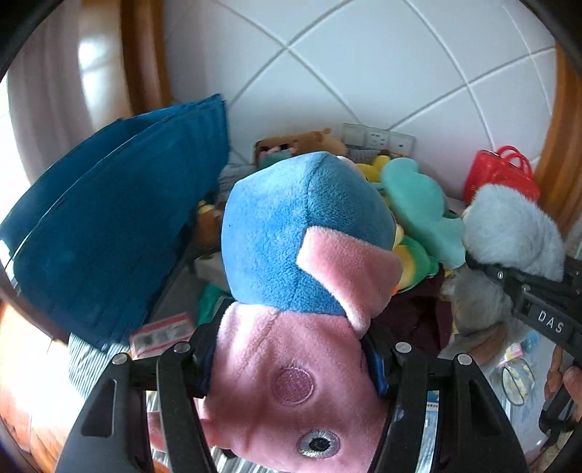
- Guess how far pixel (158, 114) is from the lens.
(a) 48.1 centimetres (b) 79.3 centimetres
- a
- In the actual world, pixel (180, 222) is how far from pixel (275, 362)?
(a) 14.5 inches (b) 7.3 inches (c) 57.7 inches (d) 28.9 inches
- a
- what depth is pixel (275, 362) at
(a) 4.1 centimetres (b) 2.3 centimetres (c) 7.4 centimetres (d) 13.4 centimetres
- c
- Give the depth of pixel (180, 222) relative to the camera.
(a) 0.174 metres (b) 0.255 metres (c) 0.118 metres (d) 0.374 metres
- d
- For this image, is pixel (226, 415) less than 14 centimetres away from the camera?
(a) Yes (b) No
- a
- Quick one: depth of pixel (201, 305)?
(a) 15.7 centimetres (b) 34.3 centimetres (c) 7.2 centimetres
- b
